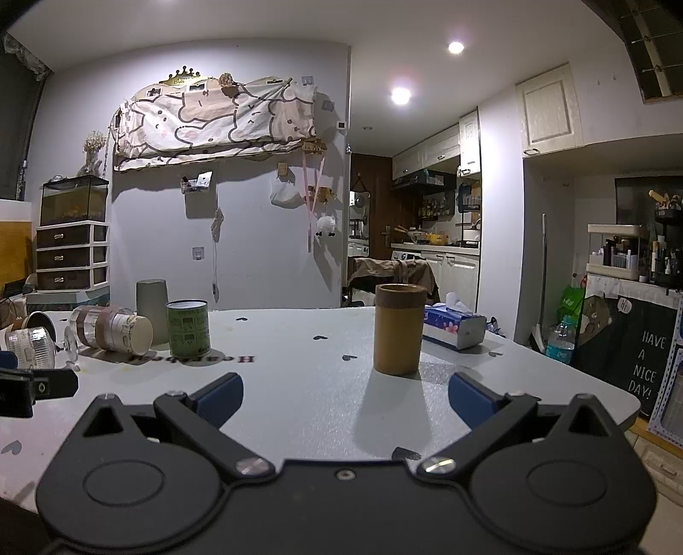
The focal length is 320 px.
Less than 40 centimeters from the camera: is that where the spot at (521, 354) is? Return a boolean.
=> False
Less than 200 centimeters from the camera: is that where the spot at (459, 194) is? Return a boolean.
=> False
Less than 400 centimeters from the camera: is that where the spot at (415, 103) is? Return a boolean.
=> True
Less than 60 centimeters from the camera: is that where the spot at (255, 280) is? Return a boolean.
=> False
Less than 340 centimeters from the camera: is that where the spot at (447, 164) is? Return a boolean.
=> True
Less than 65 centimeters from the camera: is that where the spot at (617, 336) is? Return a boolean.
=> False
